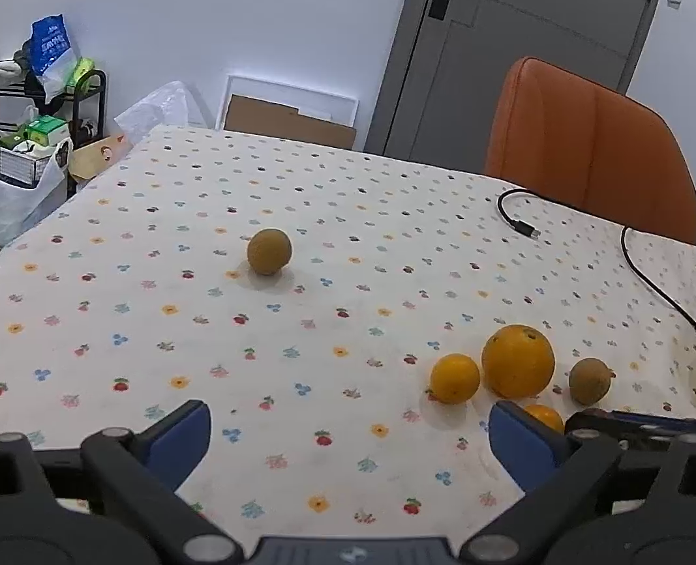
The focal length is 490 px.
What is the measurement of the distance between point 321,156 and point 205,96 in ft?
4.37

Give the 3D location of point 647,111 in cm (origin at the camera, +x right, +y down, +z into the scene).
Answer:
(50.5, -29.2, 67.2)

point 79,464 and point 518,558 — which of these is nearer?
point 518,558

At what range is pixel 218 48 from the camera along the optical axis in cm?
149.8

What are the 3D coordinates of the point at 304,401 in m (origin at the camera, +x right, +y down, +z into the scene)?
(-0.019, 0.052, 0.209)

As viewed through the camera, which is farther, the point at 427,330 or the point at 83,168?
the point at 83,168

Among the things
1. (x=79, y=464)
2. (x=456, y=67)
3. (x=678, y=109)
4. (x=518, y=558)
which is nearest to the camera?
(x=518, y=558)

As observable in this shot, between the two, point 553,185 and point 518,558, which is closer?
point 518,558

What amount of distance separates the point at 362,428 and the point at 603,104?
2.276 ft

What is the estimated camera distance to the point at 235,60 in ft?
5.00

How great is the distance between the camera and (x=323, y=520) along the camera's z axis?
16.2 cm

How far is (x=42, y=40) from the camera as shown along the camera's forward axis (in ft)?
4.07

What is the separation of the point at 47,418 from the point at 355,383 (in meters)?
0.14

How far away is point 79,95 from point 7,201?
439 mm

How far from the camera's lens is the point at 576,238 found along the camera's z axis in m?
0.45

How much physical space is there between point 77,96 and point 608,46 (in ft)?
6.19

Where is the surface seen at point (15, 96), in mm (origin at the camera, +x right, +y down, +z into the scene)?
(-1222, -693, 1384)

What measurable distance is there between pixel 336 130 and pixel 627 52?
1.14 m

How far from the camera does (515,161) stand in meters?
0.55

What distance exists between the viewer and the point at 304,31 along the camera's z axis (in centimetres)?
147.9

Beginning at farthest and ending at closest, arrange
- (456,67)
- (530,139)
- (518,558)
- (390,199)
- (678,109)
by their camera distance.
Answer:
(456,67) → (678,109) → (530,139) → (390,199) → (518,558)

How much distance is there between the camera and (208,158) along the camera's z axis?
1.329ft

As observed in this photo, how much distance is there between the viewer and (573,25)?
1.41 metres
